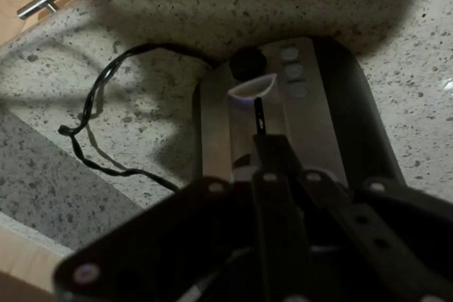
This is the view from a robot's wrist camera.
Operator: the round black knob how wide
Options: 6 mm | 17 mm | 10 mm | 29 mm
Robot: 29 mm
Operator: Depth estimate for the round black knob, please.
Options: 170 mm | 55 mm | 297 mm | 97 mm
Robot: 297 mm
